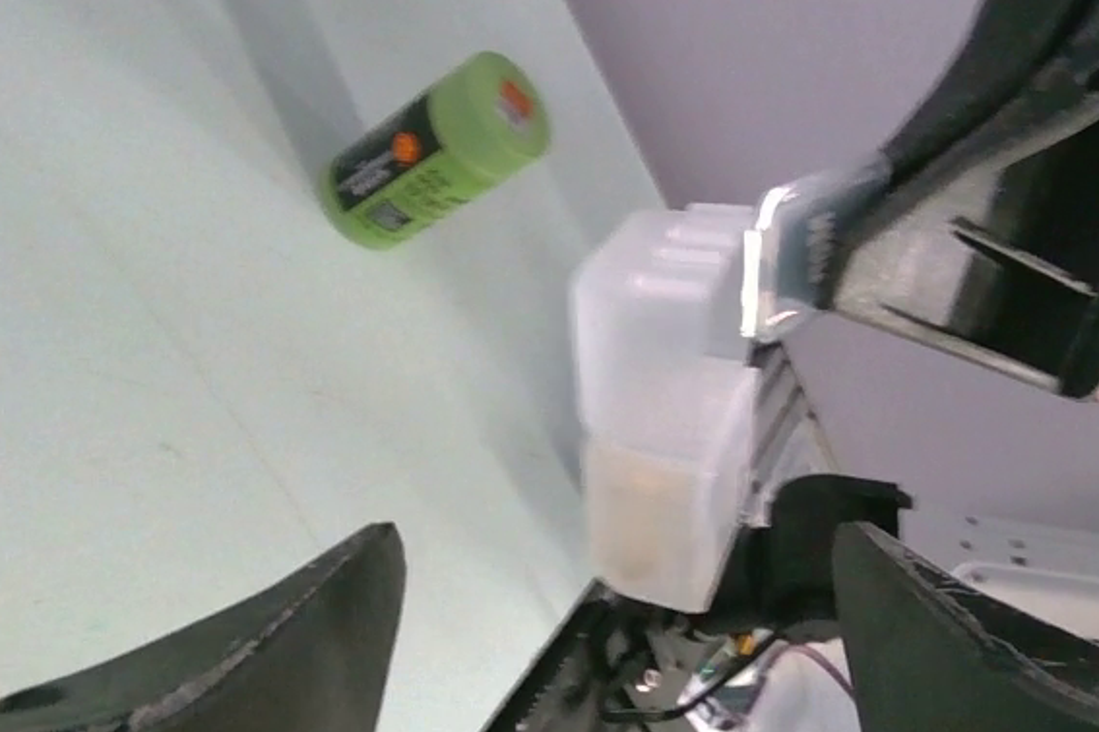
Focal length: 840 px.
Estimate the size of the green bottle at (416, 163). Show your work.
Physical size ≈ 11.4 cm
Endpoints: (332, 218), (532, 89)
Size in the image = sqrt((532 - 332)^2 + (218 - 89)^2) = 238 px
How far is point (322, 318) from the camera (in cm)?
38.2
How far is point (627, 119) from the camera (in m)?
0.73
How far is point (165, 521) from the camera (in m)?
0.30
